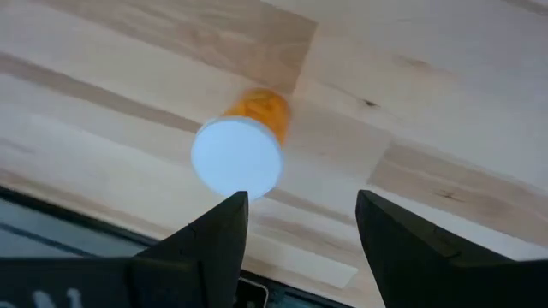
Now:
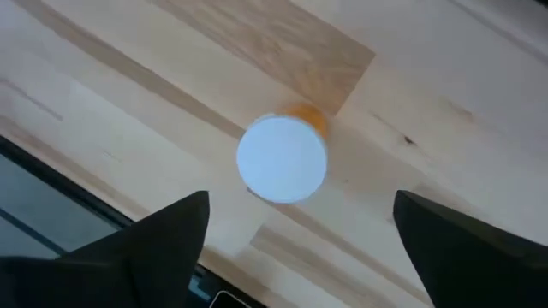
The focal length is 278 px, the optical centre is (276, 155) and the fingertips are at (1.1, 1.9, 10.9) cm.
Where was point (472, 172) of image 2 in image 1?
[438, 122]
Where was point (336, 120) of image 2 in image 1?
[294, 97]
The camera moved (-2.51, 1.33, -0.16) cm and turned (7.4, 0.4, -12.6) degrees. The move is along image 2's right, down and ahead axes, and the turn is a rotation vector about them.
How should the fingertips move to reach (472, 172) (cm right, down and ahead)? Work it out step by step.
Same point in image 1: (438, 122)
Lens distortion: small
Corrected for the turn = (438, 122) rotated by (-7.4, -0.4, 12.6) degrees = (435, 194)
Disparity in x = 435 - 472 = -37 px
Pixels from centre = 435 - 276 = 159 px
Depth = (focal length * move right - pixels from centre * move ahead) / disparity = (278 * (-2.51) - 159 * (-0.16)) / (-37) = (-697.78 - (-25.44)) / (-37) = -672.34 / (-37) = 18.2 cm
Right of the camera ~ 13.0 cm
Down from the camera ~ 1.1 cm
Offset = (right, down, depth) - fingertips = (13.0, 1.1, 18.2) - (1.1, 1.9, 10.9) = (11.9, -0.8, 7.3) cm
Between the fingers? no
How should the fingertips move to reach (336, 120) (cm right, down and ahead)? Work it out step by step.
Same point in image 1: (294, 97)
Lens distortion: small
Corrected for the turn = (294, 97) rotated by (-7.4, -0.4, 12.6) degrees = (300, 138)
Disparity in x = 300 - 336 = -36 px
Pixels from centre = 300 - 276 = 24 px
Depth = (focal length * move right - pixels from centre * move ahead) / disparity = (278 * (-2.51) - 24 * (-0.16)) / (-36) = (-697.78 - (-3.84)) / (-36) = -693.94 / (-36) = 19.3 cm
Right of the camera = (x - centre x) * depth / focal length = (336 - 276) * 19.3 / 278 = 4.2 cm
Down from the camera = (y - centre y) * depth / focal length = (120 - 155) * 19.3 / 278 = -2.4 cm
Offset = (right, down, depth) - fingertips = (4.2, -2.4, 19.3) - (1.1, 1.9, 10.9) = (3.1, -4.3, 8.4) cm
Between the fingers? no
